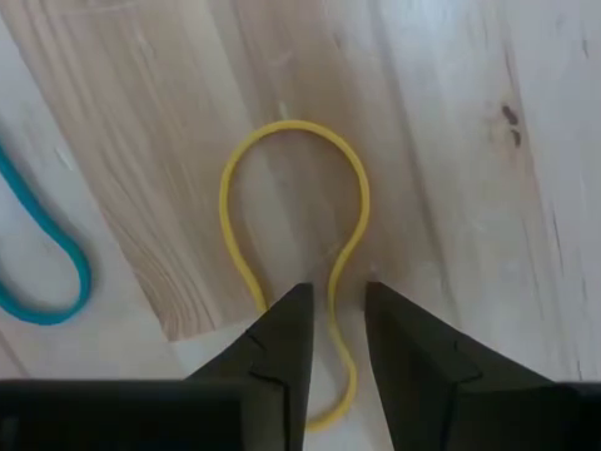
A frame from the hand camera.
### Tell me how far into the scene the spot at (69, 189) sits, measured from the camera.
10.2 centimeters

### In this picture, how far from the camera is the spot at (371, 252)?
10.8 centimeters

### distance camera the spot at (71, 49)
9.2 centimeters

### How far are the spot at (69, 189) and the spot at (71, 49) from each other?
3.3 centimeters

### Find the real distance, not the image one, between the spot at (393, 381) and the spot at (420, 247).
3.8 centimeters

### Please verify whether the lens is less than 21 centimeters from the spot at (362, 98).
Yes

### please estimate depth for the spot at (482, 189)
10.3 centimeters

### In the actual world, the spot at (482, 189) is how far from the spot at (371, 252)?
3.2 centimeters

